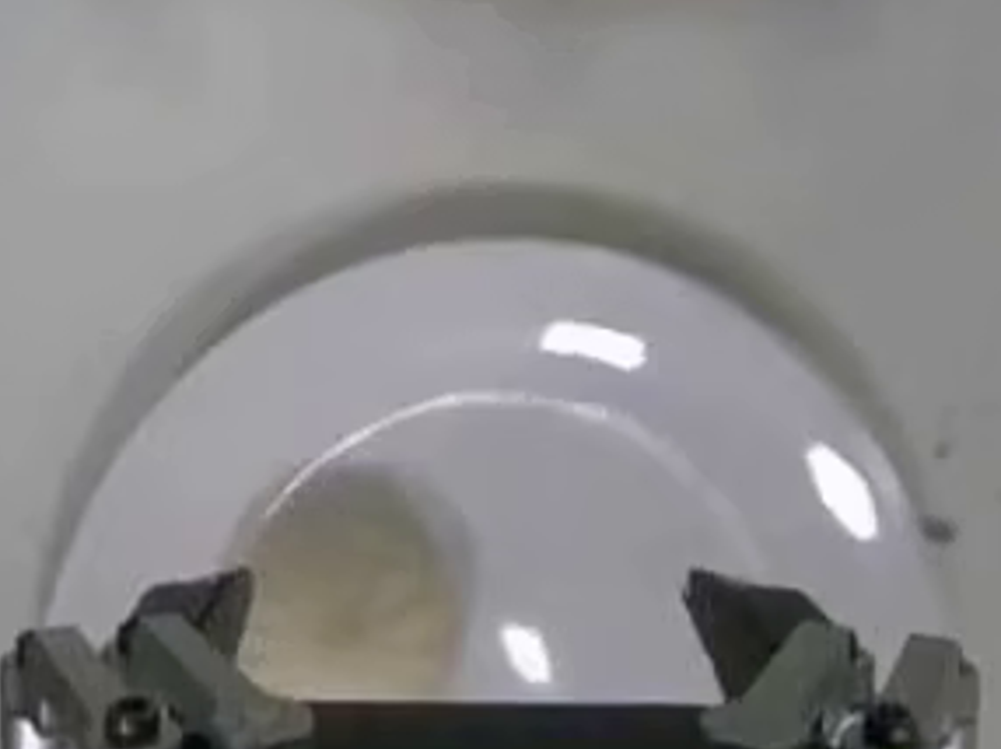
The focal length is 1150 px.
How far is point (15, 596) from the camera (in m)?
0.392
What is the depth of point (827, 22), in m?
0.429
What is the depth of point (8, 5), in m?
0.406
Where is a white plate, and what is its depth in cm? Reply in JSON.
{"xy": [610, 435], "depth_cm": 40.2}
